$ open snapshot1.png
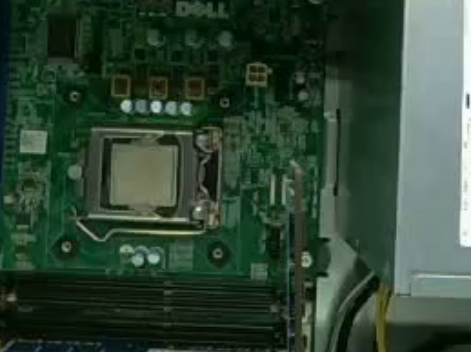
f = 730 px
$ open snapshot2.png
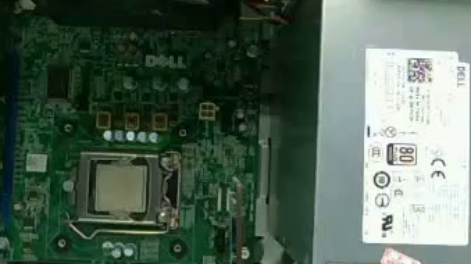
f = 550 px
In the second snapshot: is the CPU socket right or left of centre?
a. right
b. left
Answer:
b. left
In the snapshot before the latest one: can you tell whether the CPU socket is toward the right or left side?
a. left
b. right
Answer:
a. left
